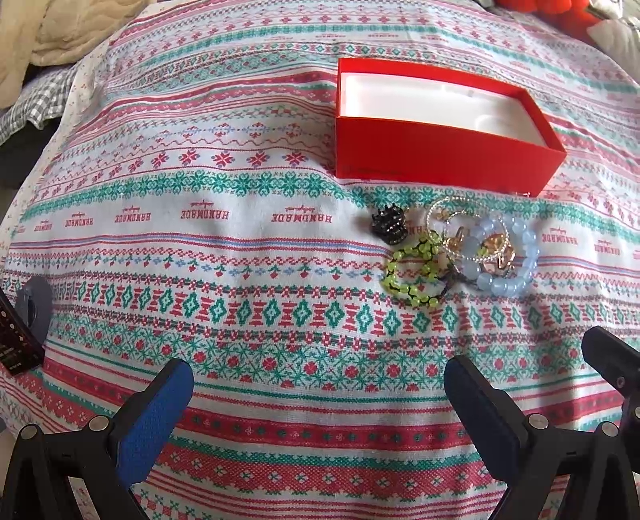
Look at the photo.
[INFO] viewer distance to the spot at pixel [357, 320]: 16.9 cm
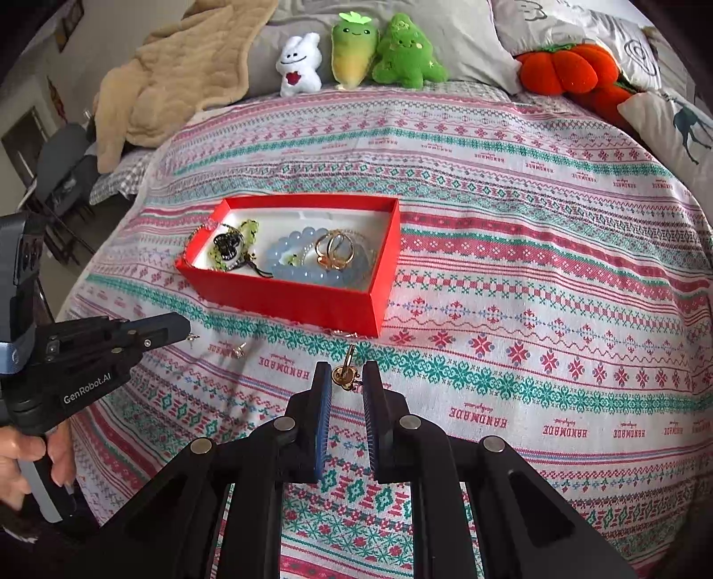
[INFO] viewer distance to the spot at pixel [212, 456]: 6.0 cm
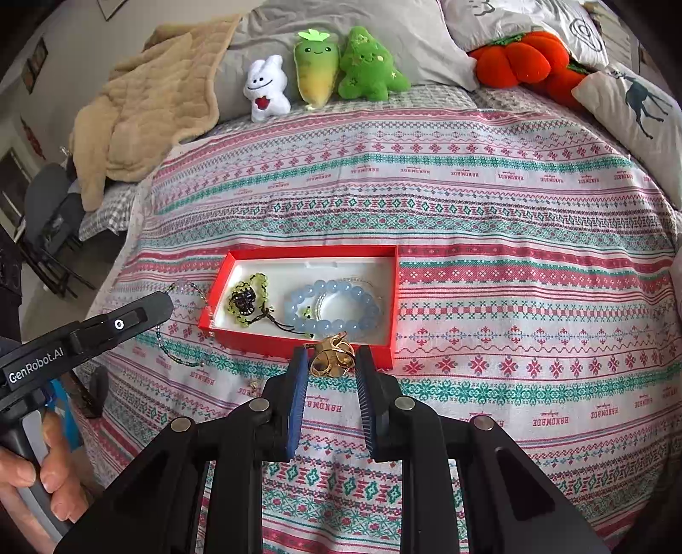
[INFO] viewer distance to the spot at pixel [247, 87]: 52.5 cm
